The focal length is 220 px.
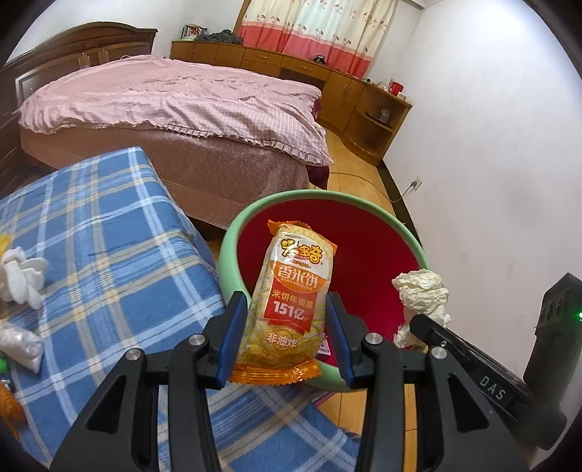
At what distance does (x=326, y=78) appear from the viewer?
2204mm

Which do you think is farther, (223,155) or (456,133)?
(456,133)

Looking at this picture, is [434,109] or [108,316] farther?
[434,109]

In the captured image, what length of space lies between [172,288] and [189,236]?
0.075 metres

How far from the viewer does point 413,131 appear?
1.569 m

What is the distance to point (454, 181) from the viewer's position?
3.320 ft

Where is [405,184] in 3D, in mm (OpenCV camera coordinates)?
(928, -439, 1563)

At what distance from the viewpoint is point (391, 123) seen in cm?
193.5

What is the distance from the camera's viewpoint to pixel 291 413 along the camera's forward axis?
12.6 cm

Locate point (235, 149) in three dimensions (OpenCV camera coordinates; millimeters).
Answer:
(-157, -266, 606)

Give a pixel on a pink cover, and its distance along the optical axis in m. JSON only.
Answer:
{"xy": [175, 105], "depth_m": 0.590}

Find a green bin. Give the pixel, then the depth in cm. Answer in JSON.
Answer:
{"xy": [227, 251], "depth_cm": 17.9}

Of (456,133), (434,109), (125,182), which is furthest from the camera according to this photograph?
(434,109)

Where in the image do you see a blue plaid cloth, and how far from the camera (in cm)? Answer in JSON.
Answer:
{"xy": [109, 254], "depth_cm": 16.3}

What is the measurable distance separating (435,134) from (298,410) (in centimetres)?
179.7

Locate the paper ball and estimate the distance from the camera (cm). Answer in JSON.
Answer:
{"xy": [424, 294], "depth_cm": 15.8}

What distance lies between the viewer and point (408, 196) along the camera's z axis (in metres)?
1.485

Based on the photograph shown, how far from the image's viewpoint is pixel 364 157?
2.180m

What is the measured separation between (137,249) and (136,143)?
2.086ft

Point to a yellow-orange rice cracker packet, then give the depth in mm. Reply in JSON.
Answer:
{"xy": [291, 294], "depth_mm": 112}

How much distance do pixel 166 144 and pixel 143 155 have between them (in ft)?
1.243

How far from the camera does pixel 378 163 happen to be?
84.43 inches
